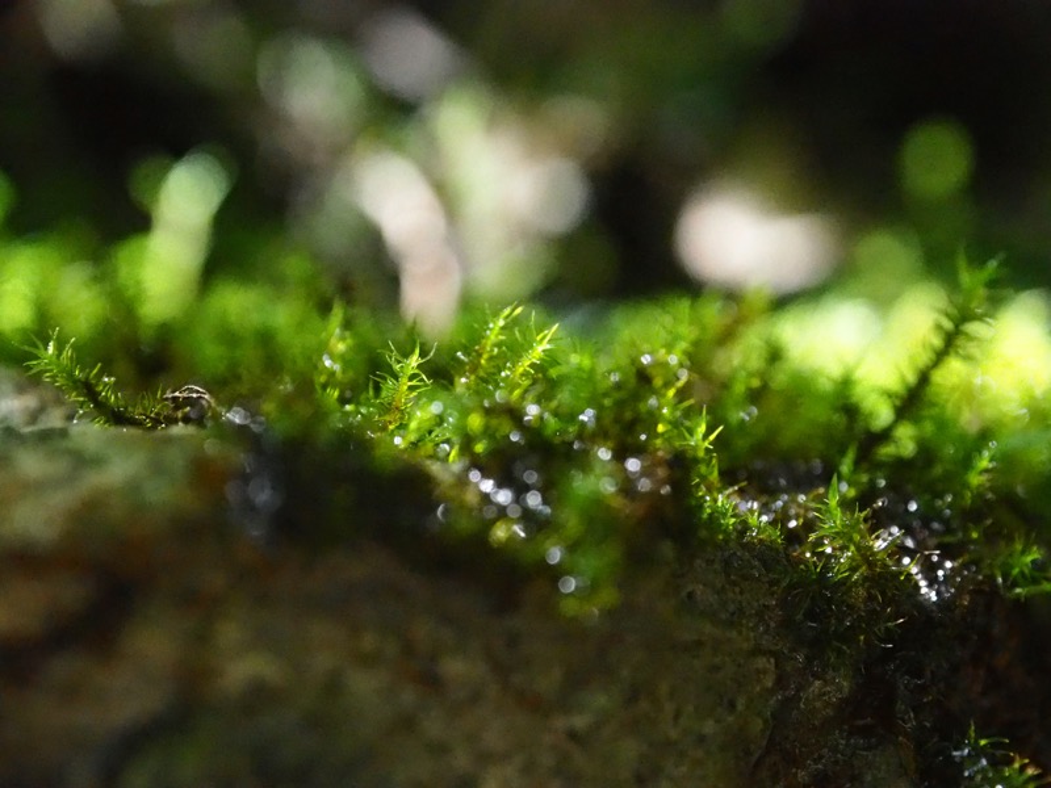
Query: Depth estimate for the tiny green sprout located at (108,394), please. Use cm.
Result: Approx. 10.6 cm.
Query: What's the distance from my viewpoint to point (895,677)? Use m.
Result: Approx. 0.105 m.
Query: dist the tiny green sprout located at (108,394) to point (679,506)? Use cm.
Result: Approx. 4.7 cm.
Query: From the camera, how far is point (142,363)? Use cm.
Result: Approx. 13.3 cm.
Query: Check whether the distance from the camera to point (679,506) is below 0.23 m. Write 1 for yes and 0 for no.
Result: 1
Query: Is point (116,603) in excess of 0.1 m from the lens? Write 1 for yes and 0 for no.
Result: 0
